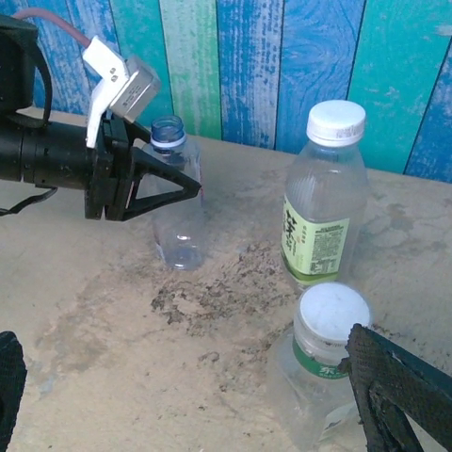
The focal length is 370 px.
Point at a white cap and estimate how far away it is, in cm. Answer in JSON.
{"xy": [336, 121], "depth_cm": 26.3}
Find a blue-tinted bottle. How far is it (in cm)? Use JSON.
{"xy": [180, 233], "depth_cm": 40.1}
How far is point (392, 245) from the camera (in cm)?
42.5
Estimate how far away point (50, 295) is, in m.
0.446
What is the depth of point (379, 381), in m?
0.080
